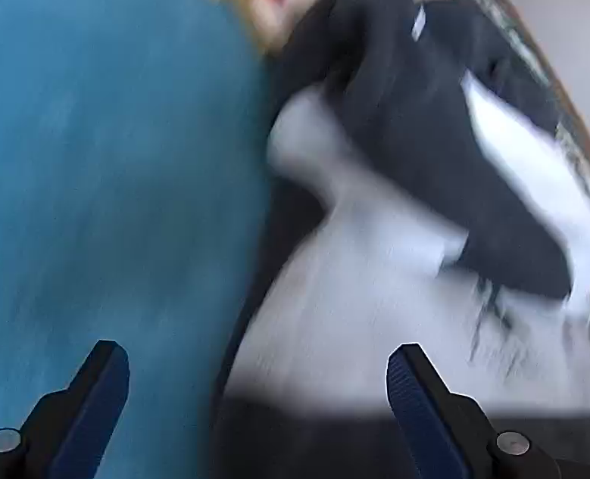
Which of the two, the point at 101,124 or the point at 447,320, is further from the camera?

The point at 447,320, I'd say.

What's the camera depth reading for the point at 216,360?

Approximately 0.157 m.

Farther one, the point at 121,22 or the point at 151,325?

That's the point at 121,22.

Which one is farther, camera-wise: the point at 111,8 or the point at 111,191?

The point at 111,8, it's more distant.

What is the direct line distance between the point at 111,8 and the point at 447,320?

I get 0.234 m.

